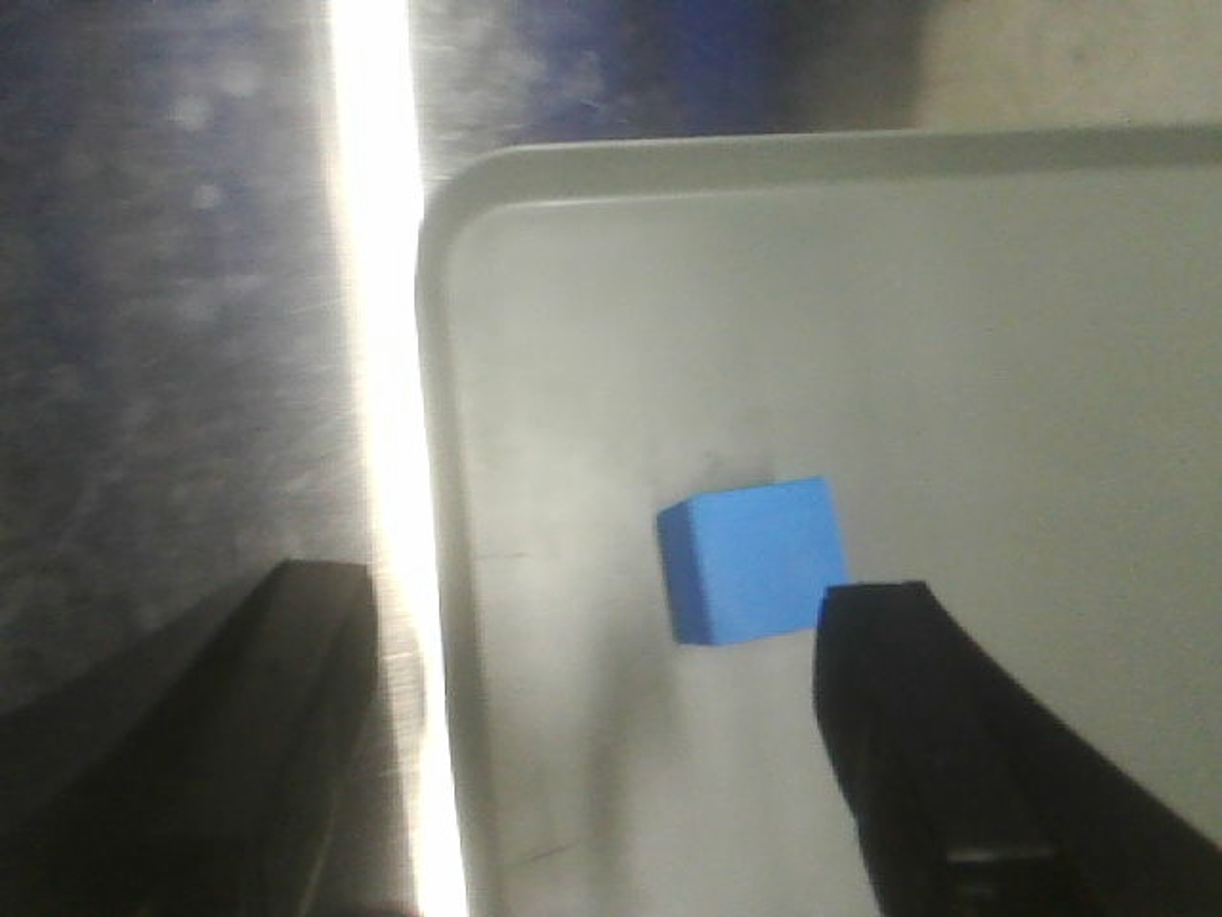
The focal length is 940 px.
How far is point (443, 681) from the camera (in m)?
0.24
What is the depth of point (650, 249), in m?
0.28
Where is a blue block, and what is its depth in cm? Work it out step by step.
Pixel: (757, 558)
Opposite edges: (664, 576), (842, 550)
Apparent span = sqrt((842 - 664)^2 + (576 - 550)^2) = 180 px
True span: about 4.7 cm
Depth = focal length * true span / apparent span = 940 * 4.7 / 180 = 24.5 cm
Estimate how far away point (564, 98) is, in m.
0.29
